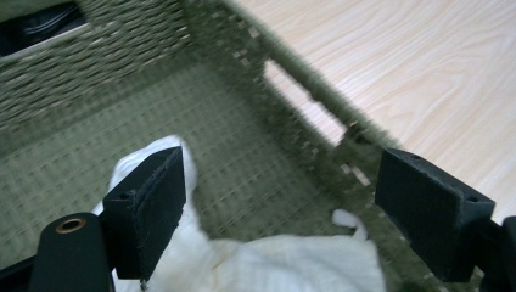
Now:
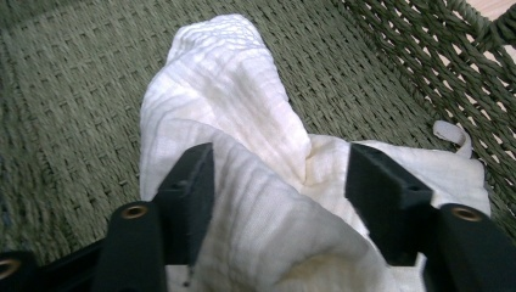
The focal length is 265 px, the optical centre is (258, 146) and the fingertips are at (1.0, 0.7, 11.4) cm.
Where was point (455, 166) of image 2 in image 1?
[353, 248]
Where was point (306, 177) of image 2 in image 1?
[215, 283]
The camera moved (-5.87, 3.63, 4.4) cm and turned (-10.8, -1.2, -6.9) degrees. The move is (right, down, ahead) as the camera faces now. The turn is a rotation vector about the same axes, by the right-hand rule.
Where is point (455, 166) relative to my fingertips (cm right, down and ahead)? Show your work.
In image 1: (353, 248)
Lens distortion: small
Without the rotation = (353, 248) rotated by (10.8, 1.2, 6.9) degrees = (344, 205)
Parallax in x = 344 - 455 = -111 px
Pixels from centre = 344 - 258 = 86 px
Depth = (focal length * move right - pixels from centre * move ahead) / parallax = (265 * (-5.87) - 86 * 4.4) / (-111) = (-1555.55 - 378.4) / (-111) = -1933.95 / (-111) = 17.4 cm
Right of the camera ~ 13.1 cm
Down from the camera ~ 1.3 cm
From the fingertips = (right, down, depth) - fingertips = (13.1, 1.3, 17.4) - (1.0, 0.7, 11.4) = (12.1, 0.6, 6.0) cm
If I closed now, would that point be between the fingertips? no
